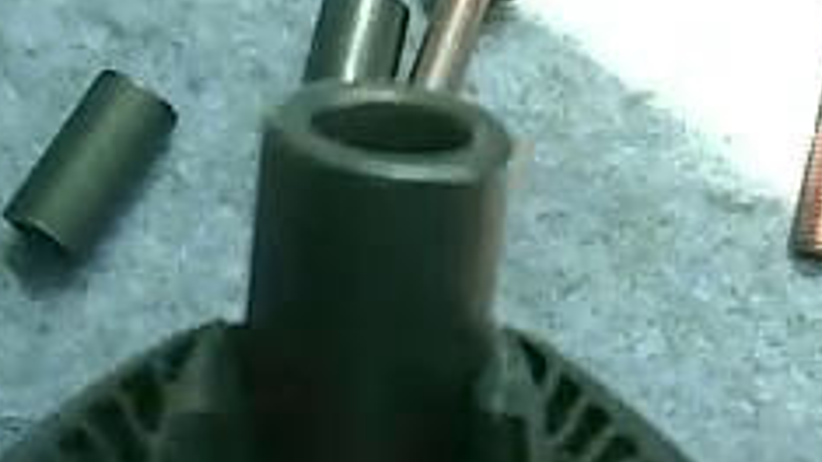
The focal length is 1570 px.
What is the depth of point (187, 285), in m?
0.300
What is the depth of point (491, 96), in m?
0.314
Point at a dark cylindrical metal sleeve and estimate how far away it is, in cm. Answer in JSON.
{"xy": [89, 173], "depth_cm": 29.3}
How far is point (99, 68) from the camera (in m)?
0.316
